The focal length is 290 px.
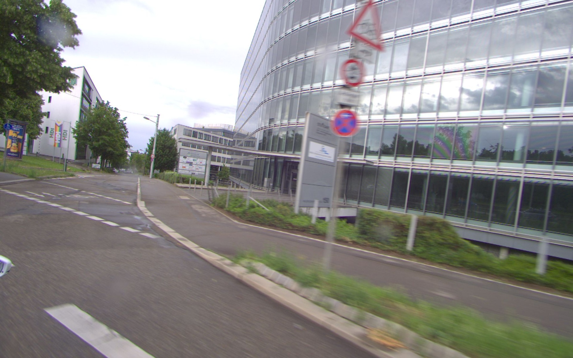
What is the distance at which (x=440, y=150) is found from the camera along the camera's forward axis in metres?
22.5

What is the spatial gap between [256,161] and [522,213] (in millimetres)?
28552

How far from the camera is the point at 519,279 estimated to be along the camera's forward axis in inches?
243

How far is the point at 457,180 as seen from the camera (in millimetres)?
26623

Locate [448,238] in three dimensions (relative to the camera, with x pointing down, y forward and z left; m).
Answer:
(1.19, 7.09, -3.88)

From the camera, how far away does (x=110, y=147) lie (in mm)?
59277

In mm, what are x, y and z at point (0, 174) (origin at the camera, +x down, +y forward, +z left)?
(-672, 16403, 16000)

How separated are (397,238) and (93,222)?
778 centimetres

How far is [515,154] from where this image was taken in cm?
1998

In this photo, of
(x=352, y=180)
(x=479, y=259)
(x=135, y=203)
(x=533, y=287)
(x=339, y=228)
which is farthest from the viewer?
(x=352, y=180)

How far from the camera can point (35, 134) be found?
2251 inches

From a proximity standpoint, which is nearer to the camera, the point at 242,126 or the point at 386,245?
the point at 386,245

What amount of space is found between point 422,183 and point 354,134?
27.1m

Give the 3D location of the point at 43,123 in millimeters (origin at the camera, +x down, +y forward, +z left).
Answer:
(-12436, 59470, 49424)

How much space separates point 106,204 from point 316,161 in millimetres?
8685

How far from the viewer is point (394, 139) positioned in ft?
99.7

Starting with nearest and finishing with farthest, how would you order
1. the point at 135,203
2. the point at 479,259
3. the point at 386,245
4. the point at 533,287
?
1. the point at 533,287
2. the point at 479,259
3. the point at 386,245
4. the point at 135,203

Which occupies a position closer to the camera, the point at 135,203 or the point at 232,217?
the point at 232,217

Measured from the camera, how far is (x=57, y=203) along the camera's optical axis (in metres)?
9.30

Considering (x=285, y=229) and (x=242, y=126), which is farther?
(x=242, y=126)

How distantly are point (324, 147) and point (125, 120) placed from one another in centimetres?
7382

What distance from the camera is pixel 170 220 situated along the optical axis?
9.36 meters

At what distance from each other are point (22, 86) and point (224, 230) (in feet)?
39.6
